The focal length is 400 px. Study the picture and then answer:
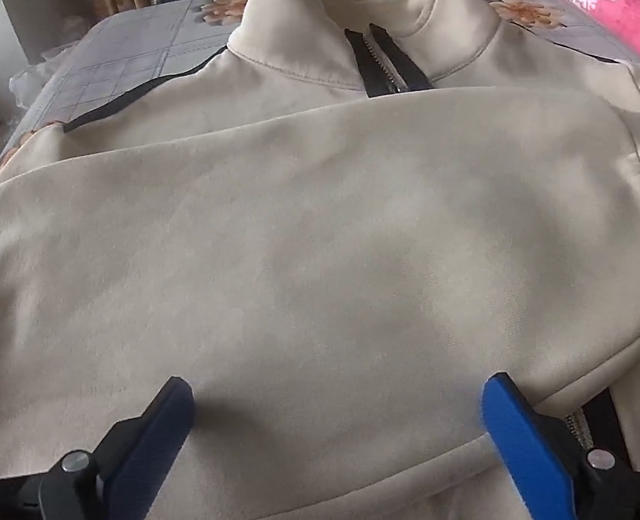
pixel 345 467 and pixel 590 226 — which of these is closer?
pixel 345 467

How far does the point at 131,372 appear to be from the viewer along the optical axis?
0.396 ft

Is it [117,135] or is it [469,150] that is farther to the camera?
[117,135]

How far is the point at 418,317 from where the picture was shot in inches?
5.13

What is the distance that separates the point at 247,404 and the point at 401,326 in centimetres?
5.6

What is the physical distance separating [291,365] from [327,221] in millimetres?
58

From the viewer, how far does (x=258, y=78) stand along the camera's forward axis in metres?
0.208

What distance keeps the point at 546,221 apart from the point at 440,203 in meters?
0.047

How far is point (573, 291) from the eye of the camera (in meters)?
0.121

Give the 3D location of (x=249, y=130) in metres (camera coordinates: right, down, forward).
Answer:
(-0.033, -0.061, 0.178)

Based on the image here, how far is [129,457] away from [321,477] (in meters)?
0.056

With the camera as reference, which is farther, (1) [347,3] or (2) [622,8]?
(2) [622,8]

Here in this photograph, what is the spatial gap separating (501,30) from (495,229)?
0.175 metres

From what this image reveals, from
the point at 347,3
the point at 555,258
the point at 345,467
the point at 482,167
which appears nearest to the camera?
the point at 345,467

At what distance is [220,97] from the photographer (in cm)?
20.7

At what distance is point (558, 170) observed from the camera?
158mm

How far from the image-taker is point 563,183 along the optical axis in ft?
0.505

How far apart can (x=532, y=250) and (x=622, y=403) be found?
0.224 feet

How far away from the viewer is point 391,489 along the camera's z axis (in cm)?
9.3

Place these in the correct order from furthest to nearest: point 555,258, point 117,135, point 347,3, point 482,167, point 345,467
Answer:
point 347,3 → point 117,135 → point 482,167 → point 555,258 → point 345,467

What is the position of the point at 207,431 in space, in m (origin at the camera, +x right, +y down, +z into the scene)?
(-0.035, 0.052, 0.110)

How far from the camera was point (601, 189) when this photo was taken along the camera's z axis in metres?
0.148

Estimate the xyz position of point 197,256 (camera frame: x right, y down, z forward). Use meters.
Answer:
(-0.047, -0.002, 0.147)
